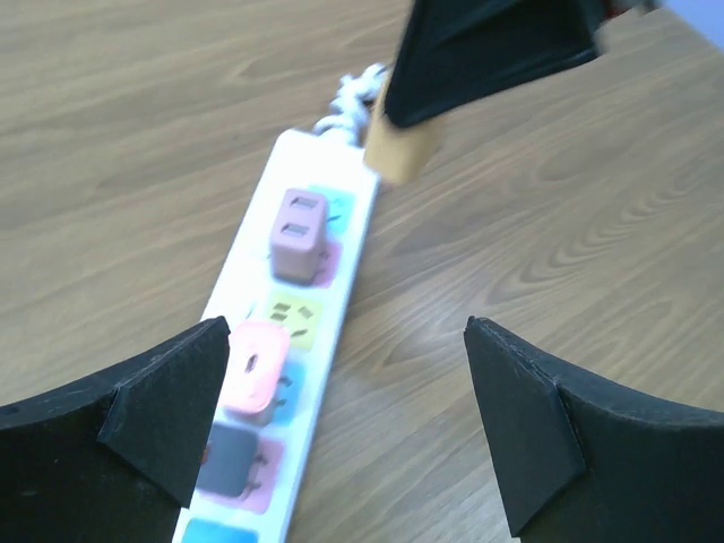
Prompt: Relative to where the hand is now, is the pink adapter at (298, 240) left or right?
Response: left

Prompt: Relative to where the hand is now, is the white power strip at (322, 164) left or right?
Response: left

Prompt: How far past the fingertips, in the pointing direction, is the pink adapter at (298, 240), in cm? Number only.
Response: 8.0

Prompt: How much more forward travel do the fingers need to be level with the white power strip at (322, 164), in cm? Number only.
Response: 18.0

